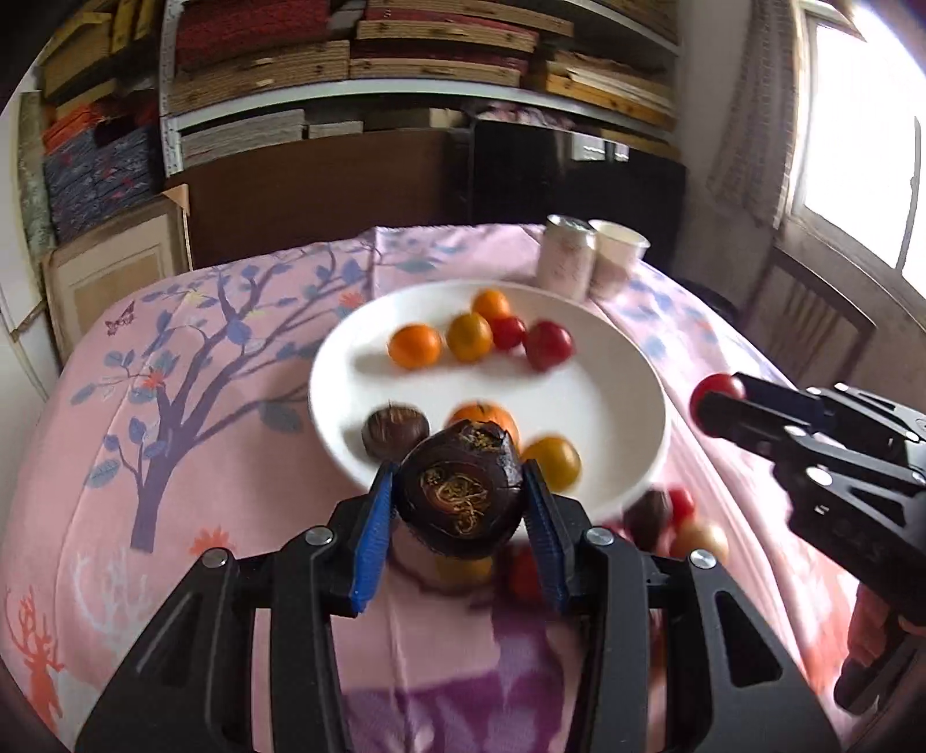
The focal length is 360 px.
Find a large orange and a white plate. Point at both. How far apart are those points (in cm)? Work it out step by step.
Large orange: at (477, 409), depth ≈ 19.7 cm
White plate: at (606, 398), depth ≈ 26.5 cm
Gap in the image plane ≈ 10.7 cm
Depth gap = 26.5 - 19.7 = 6.8 cm
Distance = √(gap in the image plane² + depth gap²) = √(10.7² + 6.8²) = 12.7 cm
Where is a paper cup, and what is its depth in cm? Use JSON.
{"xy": [622, 247], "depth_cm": 34.8}
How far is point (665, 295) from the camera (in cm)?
41.6
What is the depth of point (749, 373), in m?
0.303
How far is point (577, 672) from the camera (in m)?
0.127
